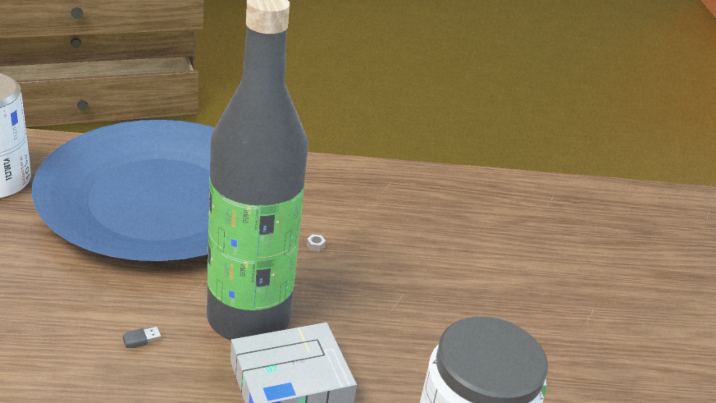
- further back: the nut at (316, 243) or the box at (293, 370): The nut.
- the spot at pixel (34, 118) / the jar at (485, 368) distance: 1957 mm.
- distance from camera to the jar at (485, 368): 573 mm.
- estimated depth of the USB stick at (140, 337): 747 mm.
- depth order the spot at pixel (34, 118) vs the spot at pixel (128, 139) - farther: The spot at pixel (34, 118).
